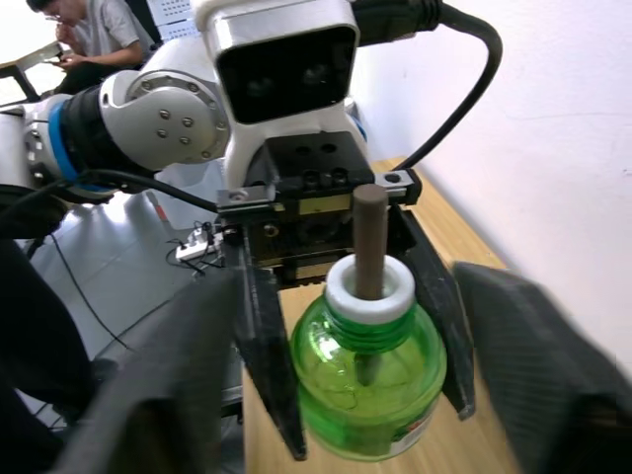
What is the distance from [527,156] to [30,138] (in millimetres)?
414

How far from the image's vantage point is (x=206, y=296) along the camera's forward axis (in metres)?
0.09

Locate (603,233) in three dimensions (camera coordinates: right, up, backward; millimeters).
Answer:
(229, 4, -301)

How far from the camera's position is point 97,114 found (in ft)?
0.74

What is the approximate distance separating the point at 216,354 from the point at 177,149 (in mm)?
182

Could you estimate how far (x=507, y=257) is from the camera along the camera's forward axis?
0.45 metres

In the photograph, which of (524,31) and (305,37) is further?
(524,31)

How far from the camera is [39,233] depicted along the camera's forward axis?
10.82 inches

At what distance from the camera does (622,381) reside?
0.06 meters

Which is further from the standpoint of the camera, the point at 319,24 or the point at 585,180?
the point at 585,180

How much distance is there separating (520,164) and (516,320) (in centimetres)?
37.1

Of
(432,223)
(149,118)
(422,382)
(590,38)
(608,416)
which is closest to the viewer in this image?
(608,416)

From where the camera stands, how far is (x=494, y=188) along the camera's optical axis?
0.45 m

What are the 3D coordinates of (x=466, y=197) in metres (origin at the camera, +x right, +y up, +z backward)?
(0.207, 0.056, -0.523)

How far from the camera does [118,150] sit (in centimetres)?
23.6

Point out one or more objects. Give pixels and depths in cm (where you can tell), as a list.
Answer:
- bottle [370,371]: 9.9 cm
- seated person [89,39]

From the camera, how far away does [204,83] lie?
8.31 inches

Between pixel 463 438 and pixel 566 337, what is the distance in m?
0.24
